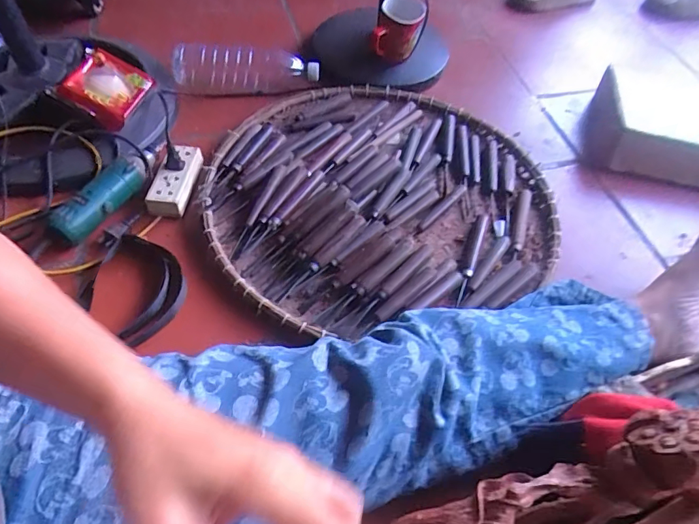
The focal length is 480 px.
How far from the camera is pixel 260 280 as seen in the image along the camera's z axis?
644 millimetres

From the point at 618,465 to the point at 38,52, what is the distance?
0.883 meters

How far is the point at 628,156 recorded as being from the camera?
75.8cm

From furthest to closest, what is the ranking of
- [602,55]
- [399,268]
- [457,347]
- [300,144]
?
[602,55] > [300,144] > [399,268] > [457,347]

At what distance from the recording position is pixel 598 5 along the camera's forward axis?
1021mm

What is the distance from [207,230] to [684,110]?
1027 mm

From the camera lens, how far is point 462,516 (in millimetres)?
265

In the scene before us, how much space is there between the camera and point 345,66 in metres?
0.928

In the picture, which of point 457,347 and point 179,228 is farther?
point 179,228

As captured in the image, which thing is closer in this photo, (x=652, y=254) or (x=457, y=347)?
(x=457, y=347)

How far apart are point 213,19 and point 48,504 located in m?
1.157

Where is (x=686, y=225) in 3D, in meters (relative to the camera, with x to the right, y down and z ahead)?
(0.506, -0.055, 0.718)

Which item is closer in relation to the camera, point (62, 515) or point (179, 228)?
point (62, 515)

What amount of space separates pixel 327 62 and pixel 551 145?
1.466 ft

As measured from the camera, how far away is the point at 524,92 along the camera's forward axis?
875mm

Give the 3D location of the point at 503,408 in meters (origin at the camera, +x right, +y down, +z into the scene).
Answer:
(0.158, 0.150, 0.491)

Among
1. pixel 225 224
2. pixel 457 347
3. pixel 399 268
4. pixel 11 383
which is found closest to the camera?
pixel 11 383

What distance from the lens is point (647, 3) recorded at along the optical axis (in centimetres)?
104.3

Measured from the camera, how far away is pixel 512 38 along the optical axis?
91.2 centimetres

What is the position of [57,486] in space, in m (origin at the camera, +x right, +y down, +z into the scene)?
(-0.198, 0.153, 0.326)

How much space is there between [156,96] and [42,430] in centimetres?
59.4

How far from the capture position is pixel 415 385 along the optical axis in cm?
42.4

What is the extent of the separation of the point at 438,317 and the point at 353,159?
0.334 meters
